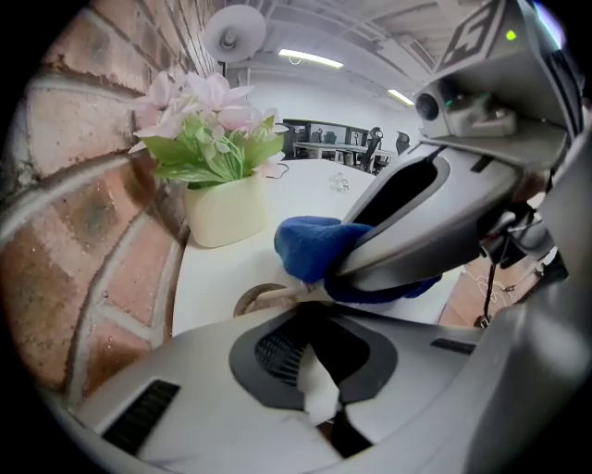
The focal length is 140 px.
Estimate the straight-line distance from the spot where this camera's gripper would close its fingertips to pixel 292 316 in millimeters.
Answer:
49

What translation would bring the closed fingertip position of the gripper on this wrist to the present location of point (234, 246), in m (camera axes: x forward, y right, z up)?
(0.060, -0.103, 0.033)

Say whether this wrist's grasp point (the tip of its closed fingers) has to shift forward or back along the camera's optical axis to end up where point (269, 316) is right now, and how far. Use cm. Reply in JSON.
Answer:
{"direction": "back", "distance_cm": 4.6}

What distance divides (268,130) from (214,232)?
157 millimetres

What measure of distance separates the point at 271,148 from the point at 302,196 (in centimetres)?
16.8

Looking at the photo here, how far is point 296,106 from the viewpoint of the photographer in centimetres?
279.7

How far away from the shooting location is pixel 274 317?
6.4cm

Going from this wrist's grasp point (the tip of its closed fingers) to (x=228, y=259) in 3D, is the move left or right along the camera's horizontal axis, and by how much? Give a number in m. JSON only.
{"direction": "left", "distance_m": 0.102}

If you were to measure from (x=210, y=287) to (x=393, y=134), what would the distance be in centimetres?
563.9

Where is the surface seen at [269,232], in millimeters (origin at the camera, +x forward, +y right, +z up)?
(197, -54, -2)

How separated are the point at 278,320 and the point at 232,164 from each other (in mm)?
170

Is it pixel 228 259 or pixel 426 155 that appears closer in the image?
pixel 426 155

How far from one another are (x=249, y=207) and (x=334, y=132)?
4.323m

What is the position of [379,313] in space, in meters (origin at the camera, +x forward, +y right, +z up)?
(0.108, 0.066, -0.075)

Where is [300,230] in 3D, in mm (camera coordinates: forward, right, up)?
(108, -5, 0)

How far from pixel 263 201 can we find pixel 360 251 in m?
0.151

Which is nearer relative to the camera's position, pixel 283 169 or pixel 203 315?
pixel 203 315

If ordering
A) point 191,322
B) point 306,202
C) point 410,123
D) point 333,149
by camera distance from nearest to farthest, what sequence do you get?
point 191,322 < point 306,202 < point 333,149 < point 410,123

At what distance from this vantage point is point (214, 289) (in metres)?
0.120

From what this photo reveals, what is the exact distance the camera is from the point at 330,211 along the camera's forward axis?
0.840 ft

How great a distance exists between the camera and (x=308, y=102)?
9.260ft

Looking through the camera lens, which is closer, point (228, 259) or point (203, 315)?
point (203, 315)

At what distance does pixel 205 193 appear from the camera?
0.424 feet

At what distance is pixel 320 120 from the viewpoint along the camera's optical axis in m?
3.145

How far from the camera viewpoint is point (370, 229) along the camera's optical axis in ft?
0.314

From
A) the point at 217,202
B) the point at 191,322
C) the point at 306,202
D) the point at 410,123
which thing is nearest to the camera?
the point at 191,322

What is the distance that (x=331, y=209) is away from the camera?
262 millimetres
